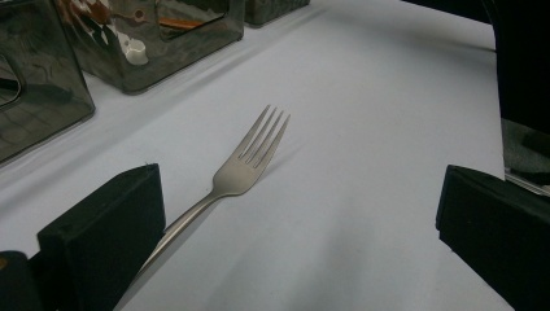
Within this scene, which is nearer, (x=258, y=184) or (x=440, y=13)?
(x=258, y=184)

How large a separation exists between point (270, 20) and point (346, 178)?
0.805 feet

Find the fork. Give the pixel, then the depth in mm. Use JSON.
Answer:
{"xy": [249, 165], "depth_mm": 177}

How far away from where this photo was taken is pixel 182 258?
0.131 metres

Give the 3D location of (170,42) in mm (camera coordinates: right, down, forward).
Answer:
(-80, -87, 217)

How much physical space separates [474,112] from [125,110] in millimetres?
299

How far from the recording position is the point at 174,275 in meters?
0.126

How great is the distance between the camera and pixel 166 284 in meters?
0.123

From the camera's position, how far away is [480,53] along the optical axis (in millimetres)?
363

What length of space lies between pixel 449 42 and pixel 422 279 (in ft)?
1.186

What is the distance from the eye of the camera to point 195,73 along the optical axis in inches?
9.59

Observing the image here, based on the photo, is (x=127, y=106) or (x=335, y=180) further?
(x=127, y=106)

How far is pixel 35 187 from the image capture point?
14.8 cm

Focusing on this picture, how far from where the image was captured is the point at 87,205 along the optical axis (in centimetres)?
6.3

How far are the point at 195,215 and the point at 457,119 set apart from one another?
0.235m

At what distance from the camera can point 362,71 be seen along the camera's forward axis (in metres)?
0.285

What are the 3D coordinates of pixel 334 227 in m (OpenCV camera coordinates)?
(0.033, 0.040, 0.154)
